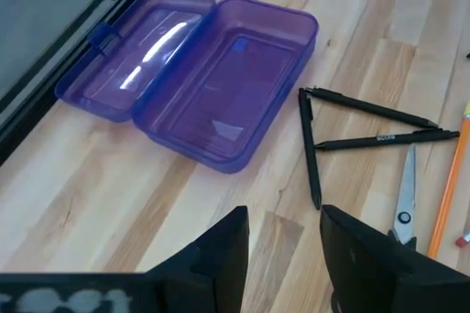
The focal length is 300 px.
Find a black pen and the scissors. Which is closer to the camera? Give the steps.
Black pen: at (320, 92), depth ~ 33.8 cm
Scissors: at (403, 222), depth ~ 26.8 cm
Depths: 26.8 < 33.8
Closer: scissors
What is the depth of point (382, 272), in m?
0.07
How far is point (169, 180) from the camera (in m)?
0.32
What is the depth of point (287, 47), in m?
0.38
